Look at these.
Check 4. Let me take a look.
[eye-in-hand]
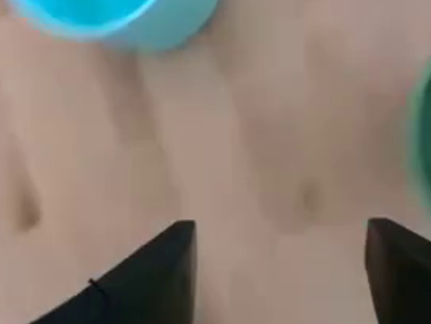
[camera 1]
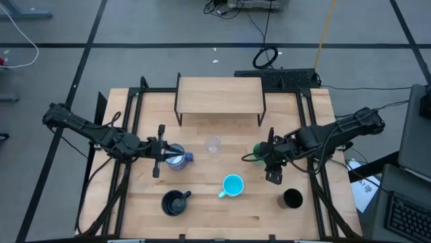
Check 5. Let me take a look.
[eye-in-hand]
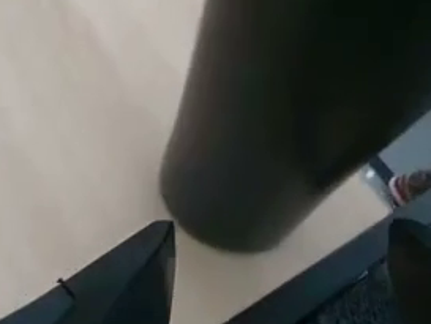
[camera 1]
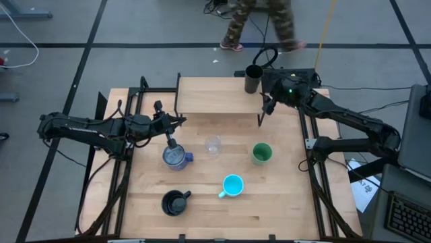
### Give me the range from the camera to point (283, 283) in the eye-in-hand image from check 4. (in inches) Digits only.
11.5

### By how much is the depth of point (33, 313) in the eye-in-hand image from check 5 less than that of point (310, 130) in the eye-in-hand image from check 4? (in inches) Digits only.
8.5

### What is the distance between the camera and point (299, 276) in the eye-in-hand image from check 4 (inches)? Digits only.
11.4

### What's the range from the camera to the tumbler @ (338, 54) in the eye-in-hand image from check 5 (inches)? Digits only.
4.3

